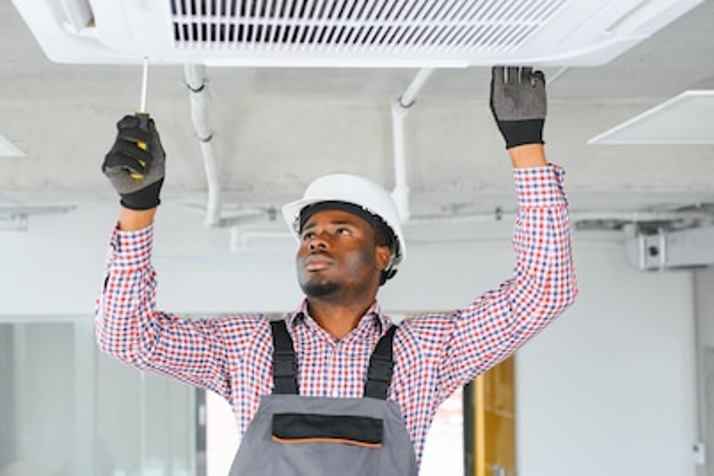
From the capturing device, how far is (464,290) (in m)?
6.22

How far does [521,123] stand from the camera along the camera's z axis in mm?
1525

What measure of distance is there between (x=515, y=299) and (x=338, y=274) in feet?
0.97

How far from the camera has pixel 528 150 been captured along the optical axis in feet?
5.09

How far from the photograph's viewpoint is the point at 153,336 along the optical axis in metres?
1.63

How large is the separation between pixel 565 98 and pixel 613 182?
1.29 ft

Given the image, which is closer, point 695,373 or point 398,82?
point 398,82

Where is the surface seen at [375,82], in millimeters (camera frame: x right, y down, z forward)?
(69, -590, 3967)

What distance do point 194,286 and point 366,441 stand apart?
4.63m

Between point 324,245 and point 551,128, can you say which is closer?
point 324,245

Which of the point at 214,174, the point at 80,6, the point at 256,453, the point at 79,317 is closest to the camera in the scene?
the point at 80,6

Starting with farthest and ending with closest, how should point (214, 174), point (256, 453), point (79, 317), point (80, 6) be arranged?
1. point (79, 317)
2. point (214, 174)
3. point (256, 453)
4. point (80, 6)

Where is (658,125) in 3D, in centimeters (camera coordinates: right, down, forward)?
(76, -28, 267)

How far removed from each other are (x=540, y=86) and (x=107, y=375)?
5.10 metres

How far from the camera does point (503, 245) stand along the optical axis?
6.25 metres

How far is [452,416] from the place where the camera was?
739 cm

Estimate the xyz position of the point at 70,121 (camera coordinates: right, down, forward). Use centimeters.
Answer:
(-118, -48, 421)

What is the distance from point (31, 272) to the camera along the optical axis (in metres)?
6.06

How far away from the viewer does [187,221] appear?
241 inches

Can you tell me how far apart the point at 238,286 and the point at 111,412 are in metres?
1.11

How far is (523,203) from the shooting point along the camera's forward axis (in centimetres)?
161

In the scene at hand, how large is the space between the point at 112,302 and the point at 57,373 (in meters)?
4.87

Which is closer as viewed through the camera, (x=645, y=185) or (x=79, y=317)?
(x=645, y=185)
